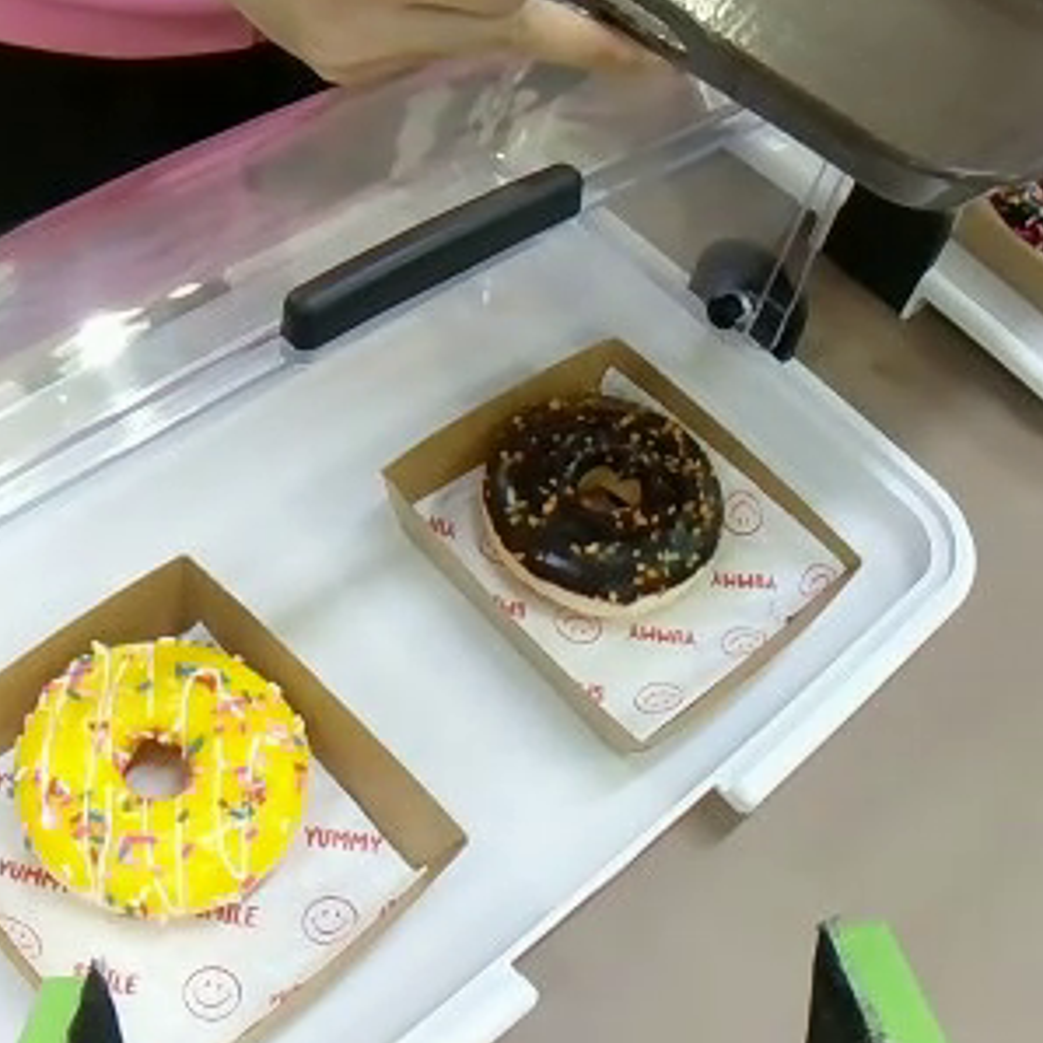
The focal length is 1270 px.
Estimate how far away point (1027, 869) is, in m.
0.451
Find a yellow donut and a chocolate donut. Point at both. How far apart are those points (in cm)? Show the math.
Yellow donut: at (134, 852), depth ≈ 37.7 cm
Chocolate donut: at (600, 498), depth ≈ 47.7 cm
Difference across the image ≈ 19.3 cm
Depth difference = 47.7 − 37.7 = 10.0 cm
Straight-line distance = √(difference across the image² + depth difference²) = √(19.3² + 10.0²) = 21.7 cm
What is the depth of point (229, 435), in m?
0.504
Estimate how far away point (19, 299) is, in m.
0.301
